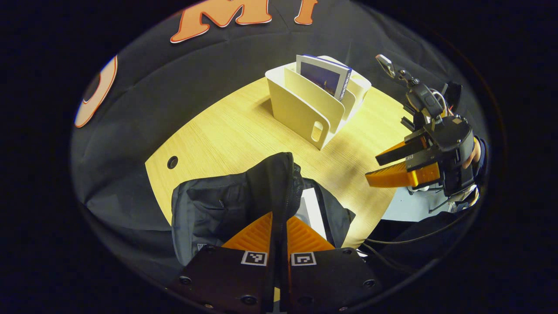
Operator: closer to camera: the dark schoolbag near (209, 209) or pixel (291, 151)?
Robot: The dark schoolbag near (209, 209)
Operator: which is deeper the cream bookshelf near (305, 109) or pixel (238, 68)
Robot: Pixel (238, 68)
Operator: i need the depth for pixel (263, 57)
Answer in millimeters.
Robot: 490mm
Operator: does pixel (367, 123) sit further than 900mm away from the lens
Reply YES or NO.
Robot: NO
